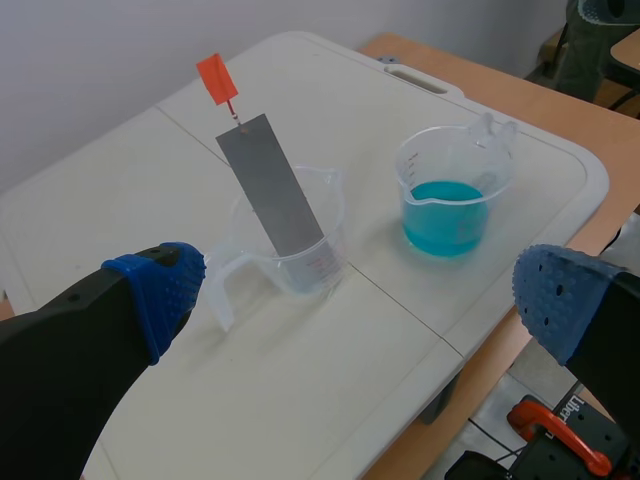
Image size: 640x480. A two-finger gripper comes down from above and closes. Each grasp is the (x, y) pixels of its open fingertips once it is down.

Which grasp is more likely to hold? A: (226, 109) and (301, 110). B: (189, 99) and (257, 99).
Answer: B

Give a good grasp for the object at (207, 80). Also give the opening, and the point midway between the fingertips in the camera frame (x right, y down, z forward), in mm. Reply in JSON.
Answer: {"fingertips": [[198, 98], [248, 97]], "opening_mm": 41, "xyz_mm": [-76, -113, 296]}

